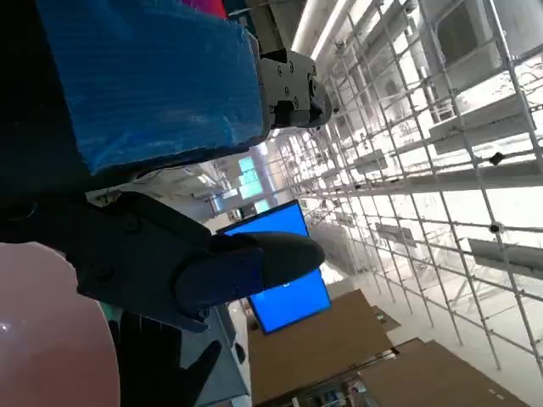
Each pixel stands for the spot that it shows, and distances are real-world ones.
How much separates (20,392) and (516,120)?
10.346 ft

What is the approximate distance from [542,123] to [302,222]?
2179 millimetres

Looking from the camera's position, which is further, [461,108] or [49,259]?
[461,108]

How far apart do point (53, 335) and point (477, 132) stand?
3361 mm

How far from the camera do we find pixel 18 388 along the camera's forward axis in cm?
29.5

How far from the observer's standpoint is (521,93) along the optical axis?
2.38 meters

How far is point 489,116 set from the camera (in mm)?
2720

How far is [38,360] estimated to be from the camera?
0.31m

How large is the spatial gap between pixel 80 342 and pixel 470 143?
11.139 feet

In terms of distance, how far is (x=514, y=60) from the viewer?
2.39m

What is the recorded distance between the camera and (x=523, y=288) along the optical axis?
3063 mm

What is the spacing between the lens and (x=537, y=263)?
281.0 cm

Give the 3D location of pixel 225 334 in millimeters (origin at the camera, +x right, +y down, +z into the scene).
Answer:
(-151, 432, 1110)

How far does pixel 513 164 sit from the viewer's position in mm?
2636

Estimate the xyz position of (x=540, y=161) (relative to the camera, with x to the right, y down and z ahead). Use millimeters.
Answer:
(1947, -318, 2380)

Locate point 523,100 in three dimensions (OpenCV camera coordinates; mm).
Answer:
(1829, -759, 2378)

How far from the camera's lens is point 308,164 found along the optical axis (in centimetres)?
632.2

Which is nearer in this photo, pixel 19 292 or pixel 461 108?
pixel 19 292

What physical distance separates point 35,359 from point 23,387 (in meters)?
0.02

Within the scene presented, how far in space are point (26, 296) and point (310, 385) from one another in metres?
3.60
